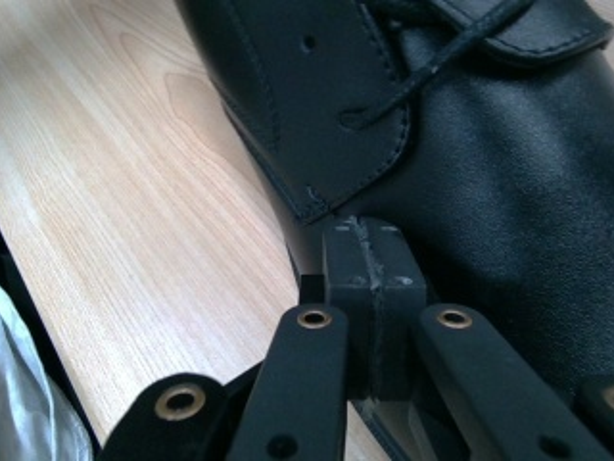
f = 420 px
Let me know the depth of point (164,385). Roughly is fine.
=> 6 centimetres
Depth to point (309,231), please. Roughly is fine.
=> 13 centimetres
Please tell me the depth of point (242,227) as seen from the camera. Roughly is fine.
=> 18 centimetres
